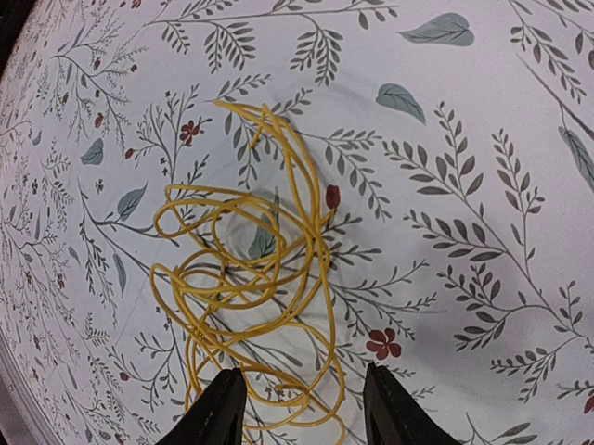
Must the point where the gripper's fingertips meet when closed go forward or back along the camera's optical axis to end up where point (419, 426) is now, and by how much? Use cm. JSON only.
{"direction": "back", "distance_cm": 3.6}

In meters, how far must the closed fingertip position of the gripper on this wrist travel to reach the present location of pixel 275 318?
0.046

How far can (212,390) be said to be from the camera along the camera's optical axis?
0.077 meters

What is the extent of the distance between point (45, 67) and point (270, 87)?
0.307 m

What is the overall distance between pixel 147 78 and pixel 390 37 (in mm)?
146

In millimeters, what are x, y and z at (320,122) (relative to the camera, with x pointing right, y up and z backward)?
(9, 41, -129)

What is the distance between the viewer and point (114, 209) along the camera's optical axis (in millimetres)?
179

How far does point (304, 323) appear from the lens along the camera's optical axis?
13.1 centimetres

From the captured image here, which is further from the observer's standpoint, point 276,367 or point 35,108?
point 35,108

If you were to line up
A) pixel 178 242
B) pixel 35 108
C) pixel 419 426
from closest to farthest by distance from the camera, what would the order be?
pixel 419 426 → pixel 178 242 → pixel 35 108

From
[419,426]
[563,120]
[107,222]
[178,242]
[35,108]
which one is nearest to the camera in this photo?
[419,426]

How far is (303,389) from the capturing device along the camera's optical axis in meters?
0.125

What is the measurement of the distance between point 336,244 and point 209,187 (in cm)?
6.4

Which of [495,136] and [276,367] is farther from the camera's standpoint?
[276,367]

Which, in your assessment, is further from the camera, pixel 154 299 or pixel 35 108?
pixel 35 108

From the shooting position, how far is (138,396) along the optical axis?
17.6 cm

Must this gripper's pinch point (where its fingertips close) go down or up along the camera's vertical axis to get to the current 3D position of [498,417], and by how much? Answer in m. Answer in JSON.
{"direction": "down", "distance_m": 0.032}

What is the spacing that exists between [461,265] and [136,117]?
19.3cm

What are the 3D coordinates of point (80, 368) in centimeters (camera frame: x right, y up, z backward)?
(-18.7, -12.7, -20.7)

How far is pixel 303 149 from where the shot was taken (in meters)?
0.131

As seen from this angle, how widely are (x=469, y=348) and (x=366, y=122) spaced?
0.100 meters

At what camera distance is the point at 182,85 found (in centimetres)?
15.9

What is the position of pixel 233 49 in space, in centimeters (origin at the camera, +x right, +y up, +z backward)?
(-3.4, 8.9, -14.6)

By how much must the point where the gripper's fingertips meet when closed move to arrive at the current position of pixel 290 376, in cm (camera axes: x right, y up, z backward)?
(-0.5, -1.7, -3.6)

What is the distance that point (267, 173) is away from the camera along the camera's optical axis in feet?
0.453

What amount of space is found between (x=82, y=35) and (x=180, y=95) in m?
0.181

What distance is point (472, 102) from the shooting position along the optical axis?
10.6cm
